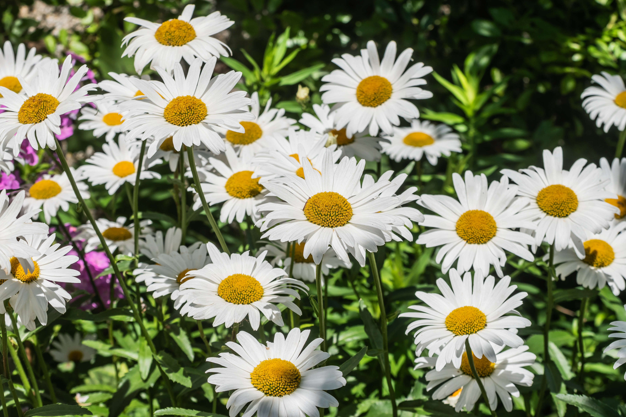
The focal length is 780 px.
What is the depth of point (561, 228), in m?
0.482
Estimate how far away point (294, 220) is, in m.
0.435
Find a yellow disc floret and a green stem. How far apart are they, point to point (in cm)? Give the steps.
Yellow disc floret: pixel (275, 377), depth ≈ 41.1 cm
Green stem: pixel (205, 201), depth ≈ 45.0 cm
Difference across the image ≈ 10.3 cm
Depth difference = 45.0 − 41.1 = 3.9 cm
Total distance = √(difference across the image² + depth difference²) = √(10.3² + 3.9²) = 11.0 cm
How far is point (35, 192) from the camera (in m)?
0.580
